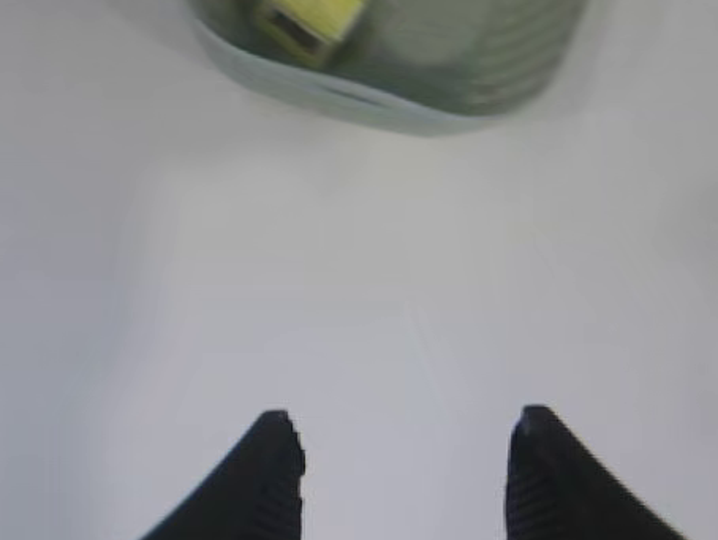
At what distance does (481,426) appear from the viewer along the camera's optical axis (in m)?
0.367

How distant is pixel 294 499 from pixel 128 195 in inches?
10.27

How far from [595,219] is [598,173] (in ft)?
0.076

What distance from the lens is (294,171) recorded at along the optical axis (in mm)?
359

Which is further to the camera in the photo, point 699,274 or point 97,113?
point 699,274

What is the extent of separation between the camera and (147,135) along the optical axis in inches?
13.77

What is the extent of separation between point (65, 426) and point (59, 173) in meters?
0.108

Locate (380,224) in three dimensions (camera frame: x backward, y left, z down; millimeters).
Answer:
(-364, -10, -22)

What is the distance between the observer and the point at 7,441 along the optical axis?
0.334 m

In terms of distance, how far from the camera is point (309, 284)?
35.8cm

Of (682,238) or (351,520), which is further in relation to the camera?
(682,238)

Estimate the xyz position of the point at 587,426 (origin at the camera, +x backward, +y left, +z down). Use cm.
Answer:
(-37.5, -11.2, 7.7)

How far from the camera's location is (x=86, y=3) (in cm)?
34.9

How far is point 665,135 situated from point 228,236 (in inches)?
8.84

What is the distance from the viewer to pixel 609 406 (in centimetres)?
37.8

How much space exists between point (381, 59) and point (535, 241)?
0.115 meters

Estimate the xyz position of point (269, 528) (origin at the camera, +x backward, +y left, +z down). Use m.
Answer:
(-0.095, 0.011, 0.031)

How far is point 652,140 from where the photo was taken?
15.29 inches

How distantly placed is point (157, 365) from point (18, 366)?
0.055 meters

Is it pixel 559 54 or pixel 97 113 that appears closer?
pixel 97 113

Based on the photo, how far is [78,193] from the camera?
1.128 ft
